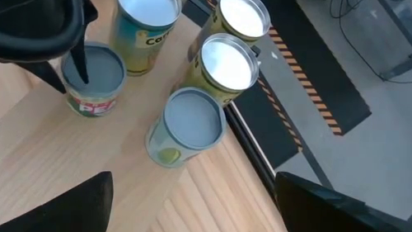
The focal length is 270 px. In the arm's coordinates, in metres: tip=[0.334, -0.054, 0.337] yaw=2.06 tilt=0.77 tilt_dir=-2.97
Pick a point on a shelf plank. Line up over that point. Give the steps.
Shelf plank: pixel (10, 150)
Where the gripper would land: (127, 216)
Offset right in the image ~ -0.126 m
Offset up in the image ~ 0.061 m
Image right, in the arm's axes = (cos(yaw), sin(yaw)) = (cos(2.06), sin(2.06)) = (-0.470, 0.883)
Image up, in the arm's axes = (-sin(yaw), cos(yaw)) = (-0.883, -0.470)
Move = offset right * image right + offset up * image up = -0.126 * (-0.470, 0.883) + 0.061 * (-0.883, -0.470) = (0.005, -0.140) m
New position = tip + move = (0.334, -0.054) + (0.005, -0.140) = (0.339, -0.194) m
Length of the move = sqrt(0.005**2 + (-0.140)**2) = 0.140 m
Lined up before the move (within 0.02 m)? 0.140 >= 0.02, so no
